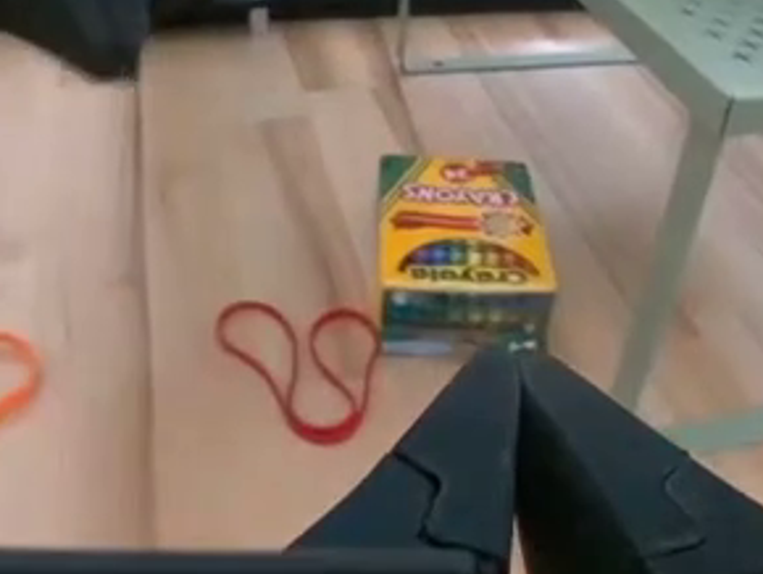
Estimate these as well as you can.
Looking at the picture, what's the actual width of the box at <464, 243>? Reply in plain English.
Probably around 7.2 cm.
